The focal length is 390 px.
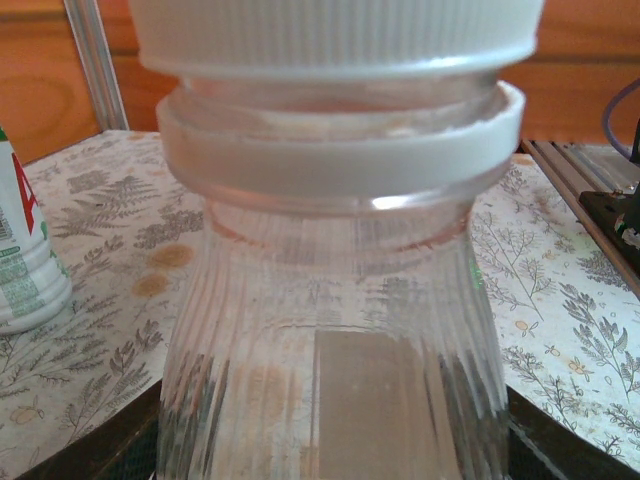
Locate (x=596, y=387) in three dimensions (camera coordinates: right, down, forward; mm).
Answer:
(165, 89, 231)

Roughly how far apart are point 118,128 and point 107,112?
0.033 meters

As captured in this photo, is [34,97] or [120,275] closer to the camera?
[120,275]

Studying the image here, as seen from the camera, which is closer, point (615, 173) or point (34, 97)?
point (615, 173)

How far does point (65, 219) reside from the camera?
411 mm

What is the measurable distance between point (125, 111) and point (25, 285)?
1.892ft

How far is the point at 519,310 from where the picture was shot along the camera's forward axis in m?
0.288

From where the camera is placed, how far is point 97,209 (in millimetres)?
429

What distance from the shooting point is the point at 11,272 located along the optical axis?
248 mm

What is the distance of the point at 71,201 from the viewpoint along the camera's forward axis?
0.446m

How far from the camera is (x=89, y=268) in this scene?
33.5cm

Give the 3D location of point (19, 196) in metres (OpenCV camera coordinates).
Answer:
(-0.191, -0.027, 0.245)

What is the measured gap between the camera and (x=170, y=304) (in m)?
0.296

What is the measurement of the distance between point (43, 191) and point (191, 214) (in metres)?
0.208

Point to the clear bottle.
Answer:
[330, 380]

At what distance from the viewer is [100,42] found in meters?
0.664

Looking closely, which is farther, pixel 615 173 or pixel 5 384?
pixel 615 173
